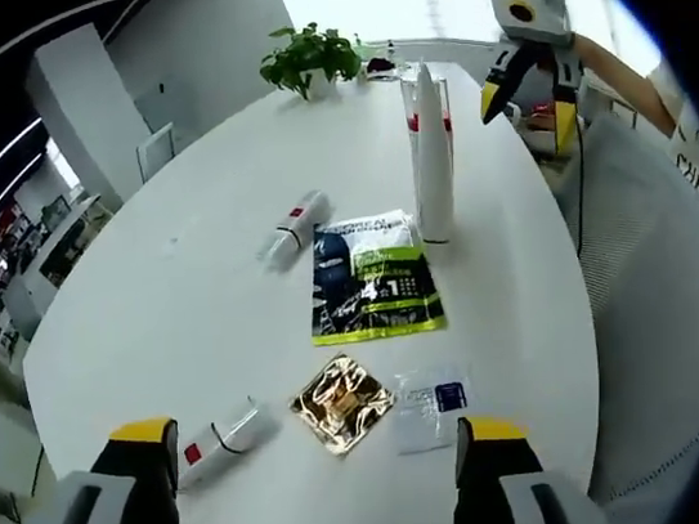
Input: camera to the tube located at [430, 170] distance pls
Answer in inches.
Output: 6.5 inches.
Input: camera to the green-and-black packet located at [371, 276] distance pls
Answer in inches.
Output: 10.1 inches.
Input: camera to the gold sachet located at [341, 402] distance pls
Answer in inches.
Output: 7.8 inches.
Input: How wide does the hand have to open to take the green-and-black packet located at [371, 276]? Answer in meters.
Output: 0.116 meters.
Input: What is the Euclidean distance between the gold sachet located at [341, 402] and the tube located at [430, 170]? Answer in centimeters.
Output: 18.4 centimeters.
